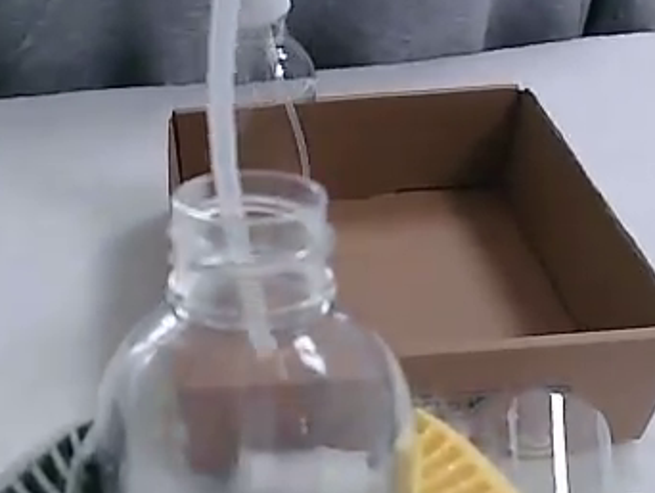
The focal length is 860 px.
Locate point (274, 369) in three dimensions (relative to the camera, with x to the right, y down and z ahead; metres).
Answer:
(-0.006, 0.014, 0.101)

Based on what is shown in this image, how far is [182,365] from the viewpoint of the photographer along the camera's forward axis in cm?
10.2

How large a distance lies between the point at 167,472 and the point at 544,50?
1.811 feet

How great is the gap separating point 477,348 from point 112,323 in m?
0.175

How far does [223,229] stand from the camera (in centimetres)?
10.1

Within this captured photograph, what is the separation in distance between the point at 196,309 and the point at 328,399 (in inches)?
0.75

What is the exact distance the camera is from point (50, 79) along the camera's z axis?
573 millimetres

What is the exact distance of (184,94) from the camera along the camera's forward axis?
1.832 ft

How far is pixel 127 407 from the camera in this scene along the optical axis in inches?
4.27

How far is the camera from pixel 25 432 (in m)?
0.345

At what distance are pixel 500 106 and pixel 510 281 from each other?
0.090 metres

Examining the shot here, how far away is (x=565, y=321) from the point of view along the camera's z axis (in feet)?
1.351

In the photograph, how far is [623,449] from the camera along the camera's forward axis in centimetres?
35.5

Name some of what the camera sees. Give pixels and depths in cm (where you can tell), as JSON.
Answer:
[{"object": "cardboard box", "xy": [458, 267], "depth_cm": 43.9}, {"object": "dip tube", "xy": [228, 66]}]

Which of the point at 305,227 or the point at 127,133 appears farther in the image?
the point at 127,133

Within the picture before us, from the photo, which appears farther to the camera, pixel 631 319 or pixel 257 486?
pixel 631 319

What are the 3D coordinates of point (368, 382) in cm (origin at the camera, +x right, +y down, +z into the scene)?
(0.5, 1.7, 10.7)

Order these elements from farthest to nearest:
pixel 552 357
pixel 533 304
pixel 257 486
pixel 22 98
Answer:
1. pixel 22 98
2. pixel 533 304
3. pixel 552 357
4. pixel 257 486
